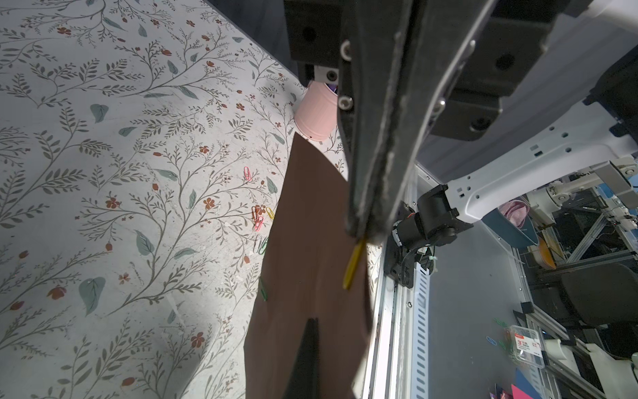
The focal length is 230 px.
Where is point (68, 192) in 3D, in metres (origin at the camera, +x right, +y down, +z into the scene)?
(-0.283, -0.007, 0.255)

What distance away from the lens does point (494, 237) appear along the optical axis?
2.535ft

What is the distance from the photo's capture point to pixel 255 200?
1.229ft

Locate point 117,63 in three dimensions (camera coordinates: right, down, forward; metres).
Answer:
(-0.314, -0.198, 0.353)

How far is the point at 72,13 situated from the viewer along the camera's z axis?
0.351 m

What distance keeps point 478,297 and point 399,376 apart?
33.8 cm

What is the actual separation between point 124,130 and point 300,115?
0.996 ft

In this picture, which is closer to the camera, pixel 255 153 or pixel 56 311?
pixel 56 311

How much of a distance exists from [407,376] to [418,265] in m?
0.206

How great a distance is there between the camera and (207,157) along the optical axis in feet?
1.191

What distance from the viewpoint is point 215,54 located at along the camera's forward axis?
1.562 ft

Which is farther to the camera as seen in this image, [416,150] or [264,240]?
[264,240]

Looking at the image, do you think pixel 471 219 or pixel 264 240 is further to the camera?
pixel 471 219

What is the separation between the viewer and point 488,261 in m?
0.682

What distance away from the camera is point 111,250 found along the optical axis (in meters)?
0.253

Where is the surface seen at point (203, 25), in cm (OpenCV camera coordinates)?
(-25.1, -35.5, 49.7)

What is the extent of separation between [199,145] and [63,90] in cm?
16.9

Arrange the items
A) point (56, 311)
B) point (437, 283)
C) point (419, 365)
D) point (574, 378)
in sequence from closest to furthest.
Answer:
point (56, 311), point (419, 365), point (437, 283), point (574, 378)

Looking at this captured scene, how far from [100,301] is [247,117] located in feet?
1.099

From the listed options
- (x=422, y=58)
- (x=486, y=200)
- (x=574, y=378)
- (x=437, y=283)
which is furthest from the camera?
(x=574, y=378)

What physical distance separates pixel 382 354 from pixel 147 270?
356 millimetres

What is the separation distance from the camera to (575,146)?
28.9 cm

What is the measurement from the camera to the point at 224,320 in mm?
279
